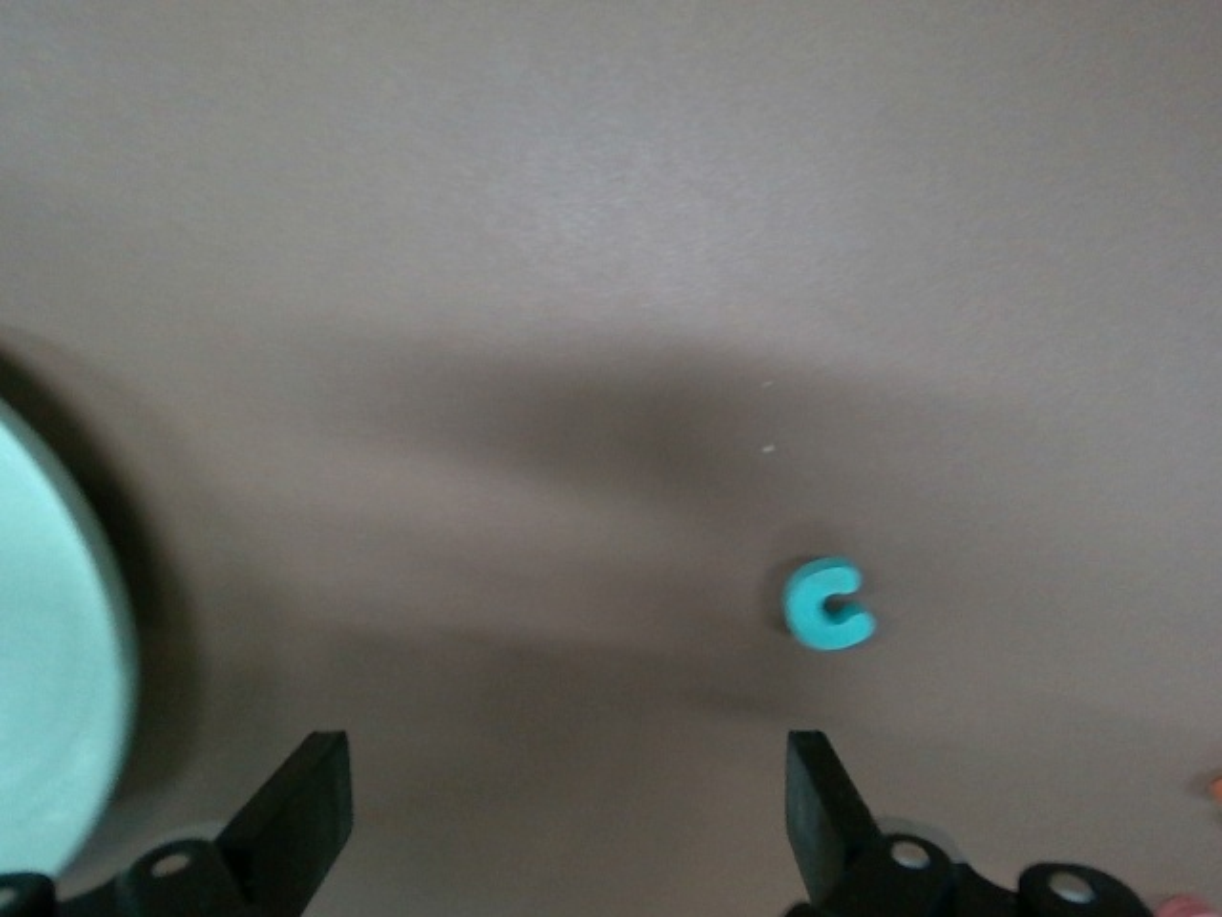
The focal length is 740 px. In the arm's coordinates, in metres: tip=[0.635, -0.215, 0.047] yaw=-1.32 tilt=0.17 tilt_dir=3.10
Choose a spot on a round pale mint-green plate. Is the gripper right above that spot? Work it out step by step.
Round pale mint-green plate: pixel (65, 619)
Going straight down, the gripper lands at: (591, 630)
Gap right in the image ≈ -0.154 m
Gap up in the image ≈ 0.006 m
Image right, in the arm's axes = (cos(yaw), sin(yaw)) = (cos(-1.32), sin(-1.32)) = (0.248, -0.969)
Image up, in the arm's axes = (-sin(yaw), cos(yaw)) = (0.969, 0.248)
Move = gap right × image right + gap up × image up = -0.154 × (0.248, -0.969) + 0.006 × (0.969, 0.248) = (-0.032, 0.151) m
Target = tip + move = (0.635, -0.215) + (-0.032, 0.151) = (0.603, -0.064) m
Distance to move = √((-0.032)² + 0.151²) = 0.154 m
Lined up (within 0.02 m)? 0.154 ≥ 0.02, so no
